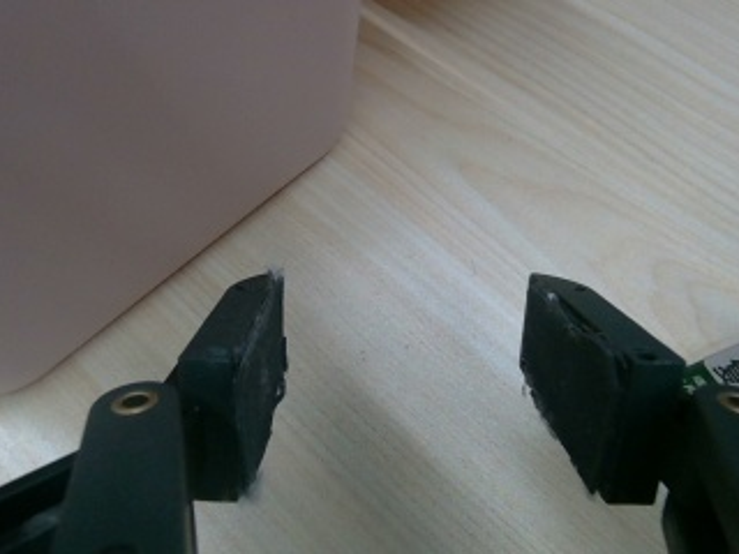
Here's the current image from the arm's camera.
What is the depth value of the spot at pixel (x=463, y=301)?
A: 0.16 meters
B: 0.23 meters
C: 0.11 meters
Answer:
A
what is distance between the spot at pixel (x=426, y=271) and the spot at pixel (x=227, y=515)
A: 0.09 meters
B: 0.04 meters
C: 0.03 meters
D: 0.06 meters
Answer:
A
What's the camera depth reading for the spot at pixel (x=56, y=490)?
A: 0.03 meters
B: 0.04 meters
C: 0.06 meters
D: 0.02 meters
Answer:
C
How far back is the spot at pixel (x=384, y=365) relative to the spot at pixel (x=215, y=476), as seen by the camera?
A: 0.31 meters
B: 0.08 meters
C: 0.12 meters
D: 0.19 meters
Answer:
B
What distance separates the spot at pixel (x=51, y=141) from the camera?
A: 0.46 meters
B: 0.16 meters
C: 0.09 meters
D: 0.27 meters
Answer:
C
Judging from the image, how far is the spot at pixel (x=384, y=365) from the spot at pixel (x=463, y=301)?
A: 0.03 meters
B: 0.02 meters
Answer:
A
